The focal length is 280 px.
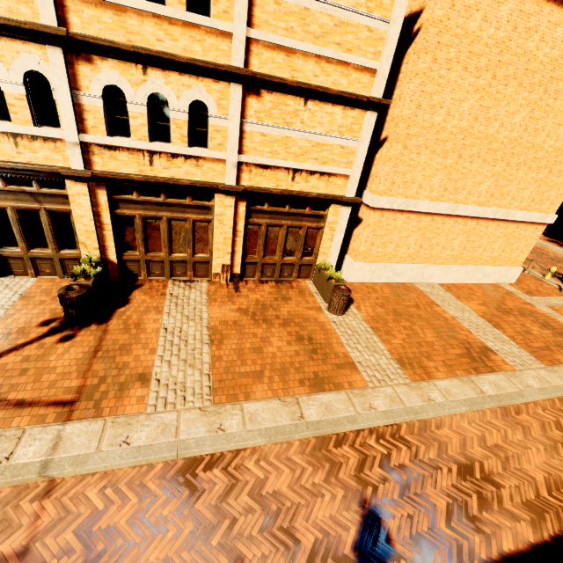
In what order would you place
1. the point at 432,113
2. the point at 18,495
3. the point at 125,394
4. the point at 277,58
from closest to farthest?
the point at 18,495, the point at 125,394, the point at 277,58, the point at 432,113

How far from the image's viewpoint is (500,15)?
795 cm

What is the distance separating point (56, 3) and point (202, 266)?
6899mm

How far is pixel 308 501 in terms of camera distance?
4730 millimetres

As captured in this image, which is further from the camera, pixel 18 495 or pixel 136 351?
pixel 136 351

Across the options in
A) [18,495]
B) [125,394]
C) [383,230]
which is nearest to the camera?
[18,495]

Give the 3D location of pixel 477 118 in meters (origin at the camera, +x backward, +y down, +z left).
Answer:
(-9.35, -5.42, -6.50)

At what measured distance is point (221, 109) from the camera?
7.48m

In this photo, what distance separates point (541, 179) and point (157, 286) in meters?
15.3

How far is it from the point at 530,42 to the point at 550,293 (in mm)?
10983

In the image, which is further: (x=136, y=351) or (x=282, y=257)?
(x=282, y=257)

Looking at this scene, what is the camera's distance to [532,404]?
24.3 ft

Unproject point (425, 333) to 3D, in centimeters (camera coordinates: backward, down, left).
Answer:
(-923, 172, -472)

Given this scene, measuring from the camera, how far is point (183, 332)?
757cm

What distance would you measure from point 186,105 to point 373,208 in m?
6.74

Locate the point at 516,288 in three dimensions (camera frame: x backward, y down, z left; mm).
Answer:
(-13633, 362, -11396)

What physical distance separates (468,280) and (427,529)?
11480 millimetres

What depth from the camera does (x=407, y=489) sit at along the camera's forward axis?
5.14m

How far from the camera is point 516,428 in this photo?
6668mm

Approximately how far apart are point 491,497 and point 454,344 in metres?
4.54

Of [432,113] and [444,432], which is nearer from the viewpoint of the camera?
[444,432]

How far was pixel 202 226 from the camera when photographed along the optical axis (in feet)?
30.4

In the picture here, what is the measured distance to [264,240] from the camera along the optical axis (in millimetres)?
9883
